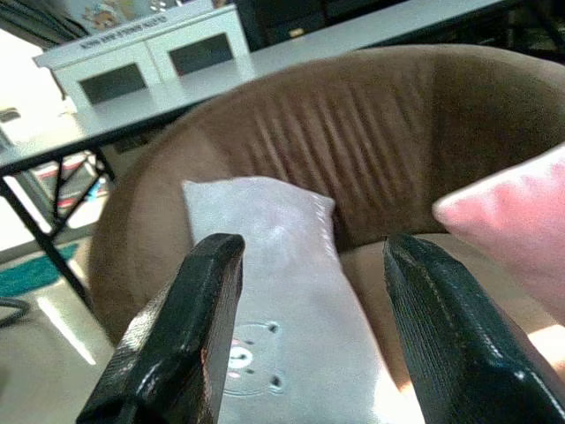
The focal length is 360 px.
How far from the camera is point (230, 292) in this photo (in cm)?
8.3

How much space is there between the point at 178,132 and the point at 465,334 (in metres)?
0.70

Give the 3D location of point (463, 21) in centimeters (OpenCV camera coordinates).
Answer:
(41.6, -44.5, 83.4)

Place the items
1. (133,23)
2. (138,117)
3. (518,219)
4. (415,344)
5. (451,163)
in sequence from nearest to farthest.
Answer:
(415,344), (518,219), (451,163), (138,117), (133,23)

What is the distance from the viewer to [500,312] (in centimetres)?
6.5

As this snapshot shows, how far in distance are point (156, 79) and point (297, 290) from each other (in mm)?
1223

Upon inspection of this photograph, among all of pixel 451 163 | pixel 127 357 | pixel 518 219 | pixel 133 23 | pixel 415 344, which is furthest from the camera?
pixel 133 23

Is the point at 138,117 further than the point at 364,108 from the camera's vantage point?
Yes

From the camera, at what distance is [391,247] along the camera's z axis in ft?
0.32

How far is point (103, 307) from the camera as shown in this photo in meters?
0.52

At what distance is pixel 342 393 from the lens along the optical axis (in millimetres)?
376

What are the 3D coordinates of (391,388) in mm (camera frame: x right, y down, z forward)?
(122, 202, 413)

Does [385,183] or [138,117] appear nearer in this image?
[385,183]

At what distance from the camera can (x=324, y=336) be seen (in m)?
0.40

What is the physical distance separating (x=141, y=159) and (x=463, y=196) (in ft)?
1.83

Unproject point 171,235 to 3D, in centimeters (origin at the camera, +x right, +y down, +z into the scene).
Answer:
(-18.2, 3.7, 57.6)

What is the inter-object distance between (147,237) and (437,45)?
65.2cm

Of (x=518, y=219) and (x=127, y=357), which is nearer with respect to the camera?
(x=127, y=357)

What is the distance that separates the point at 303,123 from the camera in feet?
2.33

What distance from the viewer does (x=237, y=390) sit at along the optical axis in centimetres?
35.5

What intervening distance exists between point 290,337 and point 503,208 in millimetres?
244

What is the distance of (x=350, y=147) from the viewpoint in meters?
0.71

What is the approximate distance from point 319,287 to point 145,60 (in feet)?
4.08
